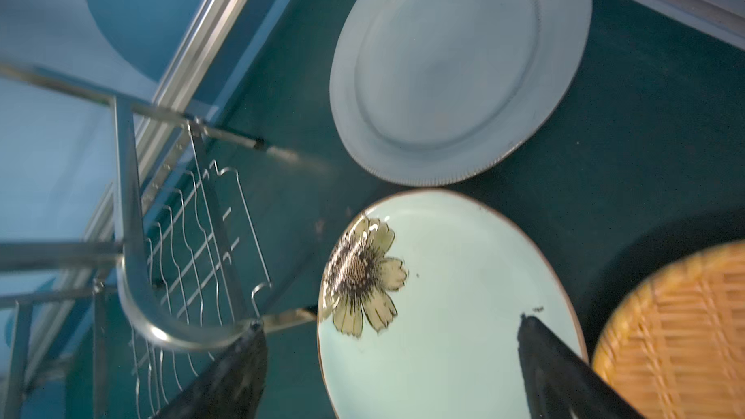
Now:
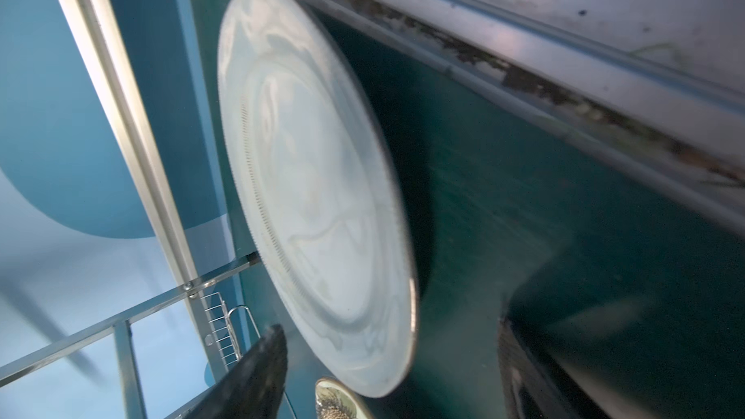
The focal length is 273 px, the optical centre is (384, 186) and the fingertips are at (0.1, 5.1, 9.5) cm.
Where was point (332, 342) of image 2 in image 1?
[398, 156]
